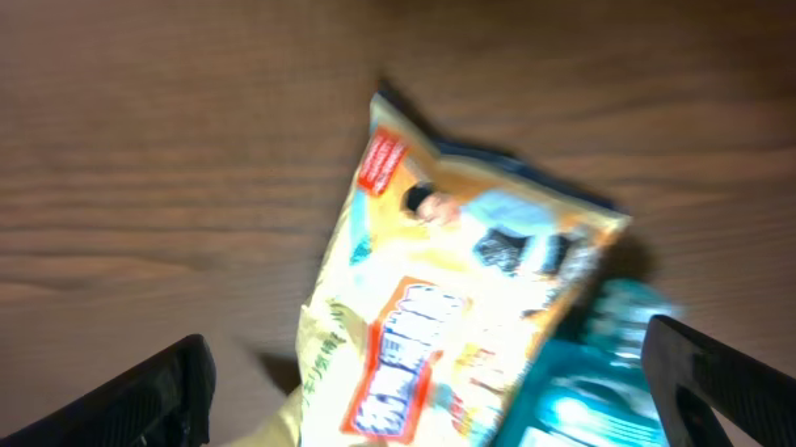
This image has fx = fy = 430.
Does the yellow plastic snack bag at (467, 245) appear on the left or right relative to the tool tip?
right
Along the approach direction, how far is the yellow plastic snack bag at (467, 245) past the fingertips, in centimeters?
9.1 centimeters
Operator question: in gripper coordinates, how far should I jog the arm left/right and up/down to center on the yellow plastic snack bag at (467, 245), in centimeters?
right 2.2 centimeters and down 2.1 centimeters
